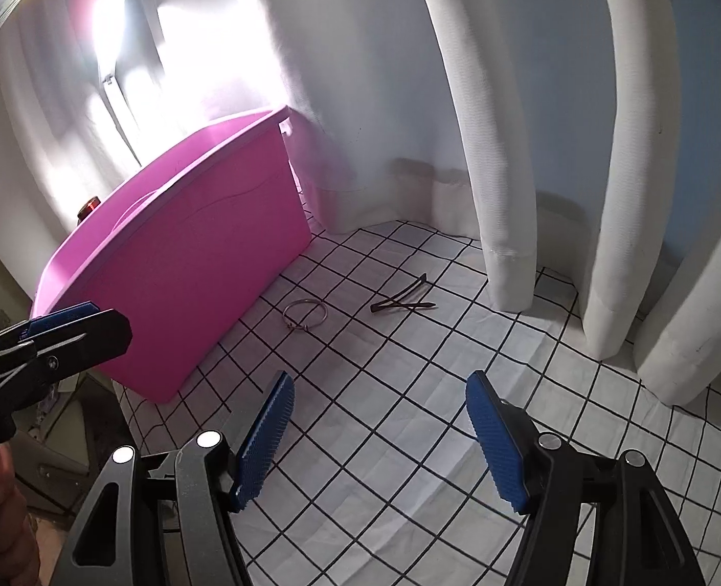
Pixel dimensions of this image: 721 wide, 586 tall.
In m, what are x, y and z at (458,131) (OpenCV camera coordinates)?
(0.096, -0.164, 0.278)

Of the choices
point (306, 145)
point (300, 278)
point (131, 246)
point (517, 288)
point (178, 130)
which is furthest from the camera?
point (178, 130)

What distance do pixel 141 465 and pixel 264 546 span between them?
20.0 centimetres

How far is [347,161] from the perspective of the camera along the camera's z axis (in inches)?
13.39

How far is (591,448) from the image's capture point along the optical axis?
0.174m

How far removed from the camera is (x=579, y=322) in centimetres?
24.8

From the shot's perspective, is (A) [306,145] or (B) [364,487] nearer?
(B) [364,487]

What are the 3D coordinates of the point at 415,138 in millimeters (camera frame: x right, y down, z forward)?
(60, -173, 319)

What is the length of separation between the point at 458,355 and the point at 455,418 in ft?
0.193

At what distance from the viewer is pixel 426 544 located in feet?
0.546

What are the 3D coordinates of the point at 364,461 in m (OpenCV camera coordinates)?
(0.002, 0.132, 0.222)

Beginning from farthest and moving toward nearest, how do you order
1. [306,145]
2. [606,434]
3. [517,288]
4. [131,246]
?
1. [306,145]
2. [517,288]
3. [131,246]
4. [606,434]

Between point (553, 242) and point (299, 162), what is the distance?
31.1cm

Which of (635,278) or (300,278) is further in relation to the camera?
(300,278)

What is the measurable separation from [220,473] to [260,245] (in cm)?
30.7

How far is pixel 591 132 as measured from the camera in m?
0.175

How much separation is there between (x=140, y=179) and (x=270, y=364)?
349mm

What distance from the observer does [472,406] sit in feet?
0.346

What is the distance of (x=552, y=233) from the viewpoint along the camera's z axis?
0.890 ft

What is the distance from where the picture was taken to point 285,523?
0.647 ft

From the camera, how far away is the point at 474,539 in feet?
0.526

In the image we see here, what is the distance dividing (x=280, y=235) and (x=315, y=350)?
150 mm
